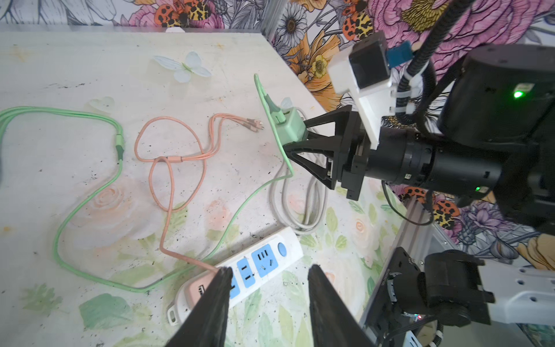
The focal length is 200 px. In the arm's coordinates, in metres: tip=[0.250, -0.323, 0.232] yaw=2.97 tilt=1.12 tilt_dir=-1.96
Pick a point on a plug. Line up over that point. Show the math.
Plug: at (288, 127)
Where the gripper would land: (199, 301)
Offset right in the picture ~ 0.049 m
Offset up in the picture ~ 0.161 m
Picture right, in the arm's axes = (cos(yaw), sin(yaw)) = (cos(2.97), sin(2.97)) = (-0.985, 0.171)
Picture up, in the arm's axes = (-sin(yaw), cos(yaw)) = (-0.171, -0.985)
Move = offset right * picture right + offset up * picture up = 0.049 * (-0.985, 0.171) + 0.161 * (-0.171, -0.985) = (-0.076, -0.150) m
New position = tip + move = (0.250, -0.323) + (-0.076, -0.150) = (0.174, -0.473) m
Distance to move = sqrt((-0.076)**2 + (-0.150)**2) = 0.168 m
Lined up before moving (within 0.02 m)? 0.168 >= 0.02, so no
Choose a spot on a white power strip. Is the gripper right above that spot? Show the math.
White power strip: at (288, 240)
Where the gripper would land: (199, 301)
Offset right in the picture ~ 0.121 m
Offset up in the picture ~ 0.078 m
Picture right, in the arm's axes = (cos(yaw), sin(yaw)) = (cos(2.97), sin(2.97)) = (-0.985, 0.171)
Picture up, in the arm's axes = (-sin(yaw), cos(yaw)) = (-0.171, -0.985)
Move = offset right * picture right + offset up * picture up = 0.121 * (-0.985, 0.171) + 0.078 * (-0.171, -0.985) = (-0.133, -0.056) m
New position = tip + move = (0.250, -0.323) + (-0.133, -0.056) = (0.117, -0.379) m
Distance to move = sqrt((-0.133)**2 + (-0.056)**2) = 0.144 m
Lined up (within 0.02 m)? 0.144 >= 0.02, so no
